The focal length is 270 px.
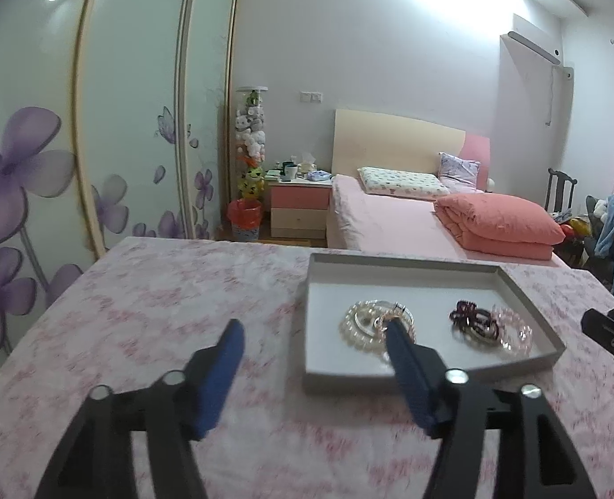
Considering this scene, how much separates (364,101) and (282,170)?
90.2cm

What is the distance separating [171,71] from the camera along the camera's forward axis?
1.084 meters

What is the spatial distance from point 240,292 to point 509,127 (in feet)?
9.621

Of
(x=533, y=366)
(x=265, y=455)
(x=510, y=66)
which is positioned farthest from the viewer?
(x=510, y=66)

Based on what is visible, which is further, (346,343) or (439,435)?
(346,343)

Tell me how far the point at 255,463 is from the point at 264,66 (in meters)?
2.402

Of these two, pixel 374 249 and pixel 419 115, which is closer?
pixel 374 249

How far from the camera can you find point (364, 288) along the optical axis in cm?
37.6

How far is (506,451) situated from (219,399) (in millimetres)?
94

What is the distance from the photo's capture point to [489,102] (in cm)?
187.7

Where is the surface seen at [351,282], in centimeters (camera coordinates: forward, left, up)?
(38.4, -6.4, -4.7)

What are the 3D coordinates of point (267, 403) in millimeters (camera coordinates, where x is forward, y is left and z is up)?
(212, 36, -136)

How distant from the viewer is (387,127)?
79.80 inches

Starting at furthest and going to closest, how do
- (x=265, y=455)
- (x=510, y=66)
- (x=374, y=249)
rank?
(x=510, y=66) > (x=374, y=249) > (x=265, y=455)

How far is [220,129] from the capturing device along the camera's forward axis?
1.930m

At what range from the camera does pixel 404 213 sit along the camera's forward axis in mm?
1560

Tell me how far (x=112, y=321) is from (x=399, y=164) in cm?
227.9

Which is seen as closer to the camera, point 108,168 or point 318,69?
point 108,168

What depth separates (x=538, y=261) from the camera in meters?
1.118

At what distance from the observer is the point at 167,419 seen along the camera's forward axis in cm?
5.5

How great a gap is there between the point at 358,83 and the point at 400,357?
2341 mm

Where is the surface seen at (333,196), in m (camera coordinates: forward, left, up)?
(1.883, -0.184, 0.367)

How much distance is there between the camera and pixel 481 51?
165.2cm
